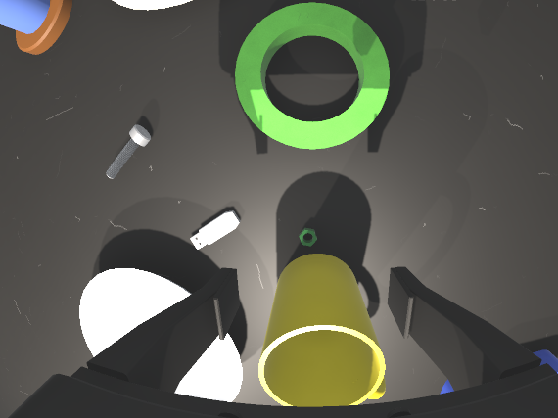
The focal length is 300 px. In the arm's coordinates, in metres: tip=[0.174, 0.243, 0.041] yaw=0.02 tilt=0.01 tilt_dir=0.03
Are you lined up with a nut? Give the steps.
Nut: at (310, 241)
Where the gripper would land: (311, 228)
Error right in the picture ≈ -0.001 m
Error up in the picture ≈ -0.010 m
Picture right, in the arm's axes = (cos(yaw), sin(yaw)) = (cos(0.02), sin(0.02)) = (1.000, 0.020)
Picture up, in the arm's axes = (-sin(yaw), cos(yaw)) = (-0.020, 1.000)
Move = error right × picture right + error up × picture up = -0.001 × (1.000, 0.020) + (-0.010) × (-0.020, 1.000) = (-0.001, -0.010) m
Goal = tip + move = (0.174, 0.243) + (-0.001, -0.010) = (0.173, 0.233) m
Length of the move = √((-0.001)² + (-0.010)²) = 0.010 m
Lined up (within 0.02 m)? 0.010 < 0.02, so yes
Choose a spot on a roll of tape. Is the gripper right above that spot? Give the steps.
Roll of tape: at (314, 25)
Where the gripper would land: (311, 228)
Error right in the picture ≈ 0.003 m
Error up in the picture ≈ 0.160 m
Picture right, in the arm's axes = (cos(yaw), sin(yaw)) = (cos(0.02), sin(0.02)) = (1.000, 0.020)
Picture up, in the arm's axes = (-sin(yaw), cos(yaw)) = (-0.020, 1.000)
Move = error right × picture right + error up × picture up = 0.003 × (1.000, 0.020) + 0.160 × (-0.020, 1.000) = (0.000, 0.160) m
Goal = tip + move = (0.174, 0.243) + (0.000, 0.160) = (0.174, 0.403) m
Length of the move = √(0.000² + 0.160²) = 0.160 m
Lined up (within 0.02 m)? 0.160 ≥ 0.02, so no
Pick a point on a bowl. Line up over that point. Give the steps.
Bowl: at (141, 301)
Where the gripper would land: (311, 228)
Error right in the picture ≈ -0.168 m
Error up in the picture ≈ -0.078 m
Picture right, in the arm's axes = (cos(yaw), sin(yaw)) = (cos(0.02), sin(0.02)) = (1.000, 0.020)
Picture up, in the arm's axes = (-sin(yaw), cos(yaw)) = (-0.020, 1.000)
Move = error right × picture right + error up × picture up = -0.168 × (1.000, 0.020) + (-0.078) × (-0.020, 1.000) = (-0.166, -0.081) m
Goal = tip + move = (0.174, 0.243) + (-0.166, -0.081) = (0.008, 0.162) m
Length of the move = √((-0.166)² + (-0.081)²) = 0.185 m
Lined up to begin with (within 0.02 m)? 0.185 ≥ 0.02, so no
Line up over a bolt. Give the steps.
Bolt: at (129, 150)
Where the gripper would land: (311, 228)
Error right in the picture ≈ -0.155 m
Error up in the picture ≈ 0.068 m
Picture right, in the arm's axes = (cos(yaw), sin(yaw)) = (cos(0.02), sin(0.02)) = (1.000, 0.020)
Picture up, in the arm's axes = (-sin(yaw), cos(yaw)) = (-0.020, 1.000)
Move = error right × picture right + error up × picture up = -0.155 × (1.000, 0.020) + 0.068 × (-0.020, 1.000) = (-0.156, 0.065) m
Goal = tip + move = (0.174, 0.243) + (-0.156, 0.065) = (0.018, 0.308) m
Length of the move = √((-0.156)² + 0.065²) = 0.169 m
Lined up to begin with (within 0.02 m)? 0.169 ≥ 0.02, so no
